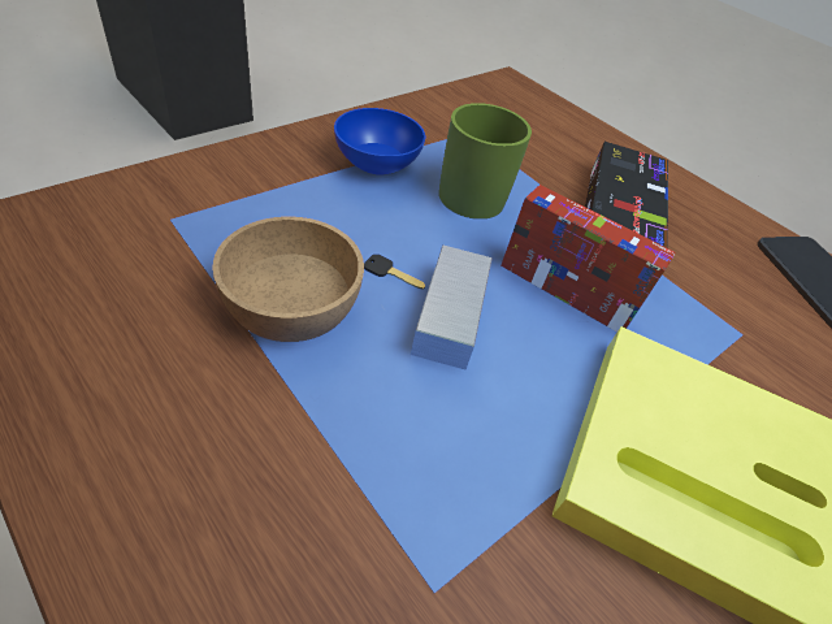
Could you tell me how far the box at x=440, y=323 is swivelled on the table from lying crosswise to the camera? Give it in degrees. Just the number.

77

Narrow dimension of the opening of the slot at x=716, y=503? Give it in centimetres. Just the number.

2

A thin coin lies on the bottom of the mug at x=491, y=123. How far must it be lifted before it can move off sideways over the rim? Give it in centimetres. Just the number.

8

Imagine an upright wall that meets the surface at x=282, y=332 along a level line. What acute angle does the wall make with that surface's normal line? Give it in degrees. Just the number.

77

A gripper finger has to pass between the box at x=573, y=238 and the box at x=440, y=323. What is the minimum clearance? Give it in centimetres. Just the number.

3

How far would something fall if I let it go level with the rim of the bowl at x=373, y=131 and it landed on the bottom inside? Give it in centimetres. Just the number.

3

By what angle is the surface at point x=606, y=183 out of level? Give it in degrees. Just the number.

0

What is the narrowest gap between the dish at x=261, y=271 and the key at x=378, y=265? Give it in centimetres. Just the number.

2

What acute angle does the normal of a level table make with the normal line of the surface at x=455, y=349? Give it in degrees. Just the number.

89

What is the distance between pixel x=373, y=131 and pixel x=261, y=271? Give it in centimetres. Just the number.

23

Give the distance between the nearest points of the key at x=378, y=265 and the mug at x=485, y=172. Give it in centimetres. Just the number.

10

